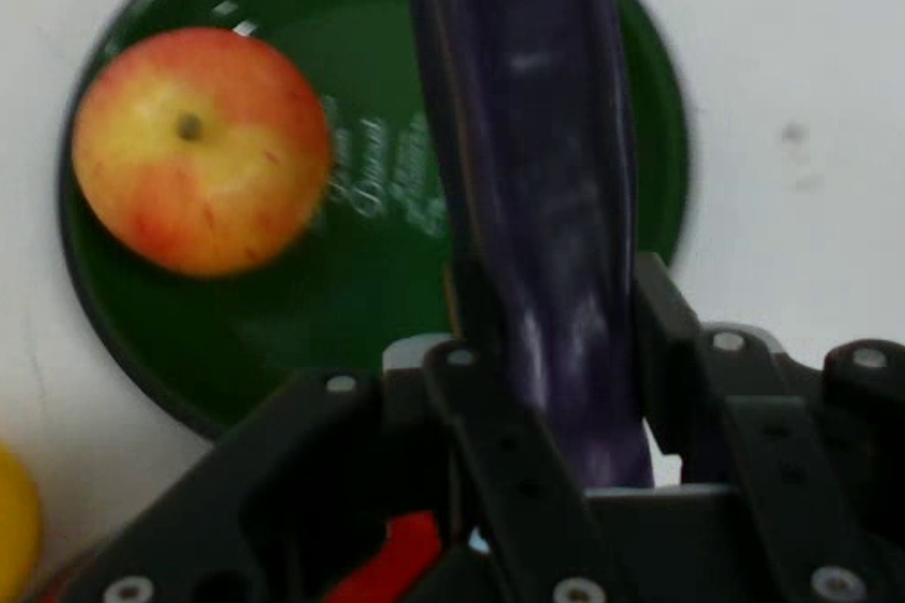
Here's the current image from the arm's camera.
A gripper closing on the apple located at (x=199, y=133) needs an opening of about 8 centimeters.
The distance from the camera to the apple located at (x=199, y=133) is 34 centimeters.
